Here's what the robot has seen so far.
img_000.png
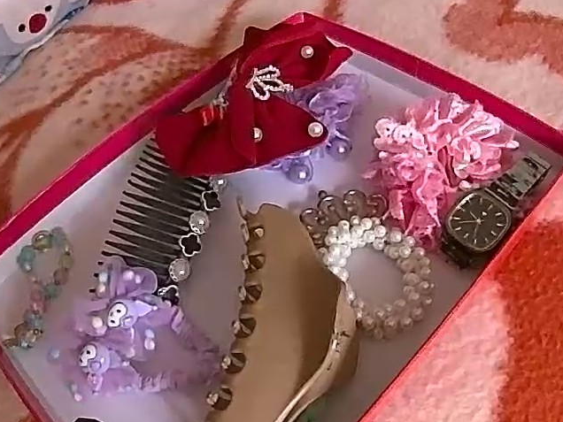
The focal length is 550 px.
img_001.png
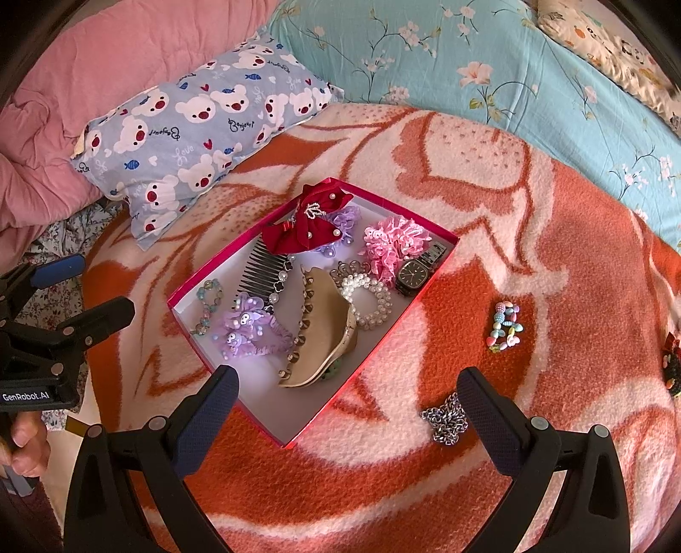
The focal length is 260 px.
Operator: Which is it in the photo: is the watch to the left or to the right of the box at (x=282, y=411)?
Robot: right
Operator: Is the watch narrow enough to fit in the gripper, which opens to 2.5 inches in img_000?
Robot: yes
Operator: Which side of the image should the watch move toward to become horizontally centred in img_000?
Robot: left
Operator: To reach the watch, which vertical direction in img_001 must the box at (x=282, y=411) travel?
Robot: up
